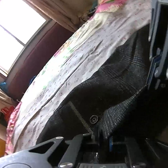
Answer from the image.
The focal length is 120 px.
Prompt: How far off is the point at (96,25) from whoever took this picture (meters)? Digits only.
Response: 0.716

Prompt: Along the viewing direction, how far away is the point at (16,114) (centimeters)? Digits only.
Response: 105.1

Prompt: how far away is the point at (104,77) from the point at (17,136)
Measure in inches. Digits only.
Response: 20.5

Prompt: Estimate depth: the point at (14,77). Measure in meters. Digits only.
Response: 2.058

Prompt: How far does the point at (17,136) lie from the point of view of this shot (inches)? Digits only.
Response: 19.4

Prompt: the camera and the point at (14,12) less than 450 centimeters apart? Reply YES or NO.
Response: YES

